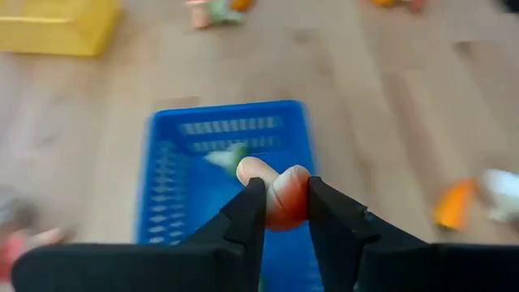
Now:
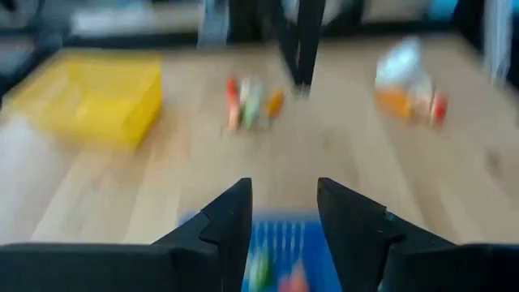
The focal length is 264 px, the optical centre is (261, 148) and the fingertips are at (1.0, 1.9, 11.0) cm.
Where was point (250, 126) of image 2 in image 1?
[218, 22]
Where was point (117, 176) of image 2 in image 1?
[83, 84]
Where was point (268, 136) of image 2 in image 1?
[238, 32]
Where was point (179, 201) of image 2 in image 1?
[151, 108]
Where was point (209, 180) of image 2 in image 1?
[179, 82]
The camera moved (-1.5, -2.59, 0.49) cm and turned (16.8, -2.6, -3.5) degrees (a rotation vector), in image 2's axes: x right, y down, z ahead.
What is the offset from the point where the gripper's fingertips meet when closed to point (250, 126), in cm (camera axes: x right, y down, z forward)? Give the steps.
Same point in image 1: (218, 22)
Lens distortion: small
With the camera's turn undone = (218, 22) rotated by (-16.8, 2.6, 3.5) degrees = (238, 106)
Disparity in y = 106 - 126 = -20 px
Pixels from centre = 106 - 148 = -42 px
Depth = (focal length * move down - pixels from centre * move ahead) / disparity = (264 * (-2.59) - (-42) * 0.49) / (-20) = (-683.76 - (-20.58)) / (-20) = -663.18 / (-20) = 33.2 cm
Right of the camera = (x - centre x) * depth / focal length = (250 - 261) * 33.2 / 264 = -1.4 cm
Down from the camera = (y - centre y) * depth / focal length = (126 - 148) * 33.2 / 264 = -2.8 cm
From the fingertips = (right, down, depth) - fingertips = (-1.4, -2.8, 33.2) - (1.0, 1.9, 11.0) = (-2.4, -4.7, 22.2) cm
Is that point where the fingertips would close? no
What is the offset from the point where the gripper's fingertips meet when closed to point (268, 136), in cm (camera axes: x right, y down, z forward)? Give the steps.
Same point in image 1: (238, 32)
Lens distortion: small
With the camera's turn undone = (238, 32) rotated by (-16.8, 2.6, 3.5) degrees = (256, 115)
Disparity in y = 115 - 136 = -21 px
Pixels from centre = 115 - 148 = -33 px
Depth = (focal length * move down - pixels from centre * move ahead) / disparity = (264 * (-2.59) - (-33) * 0.49) / (-21) = (-683.76 - (-16.17)) / (-21) = -667.59 / (-21) = 31.8 cm
Right of the camera = (x - centre x) * depth / focal length = (268 - 261) * 31.8 / 264 = 0.8 cm
Down from the camera = (y - centre y) * depth / focal length = (136 - 148) * 31.8 / 264 = -1.4 cm
From the fingertips = (right, down, depth) - fingertips = (0.8, -1.4, 31.8) - (1.0, 1.9, 11.0) = (-0.2, -3.3, 20.8) cm
Is that point where the fingertips would close? no
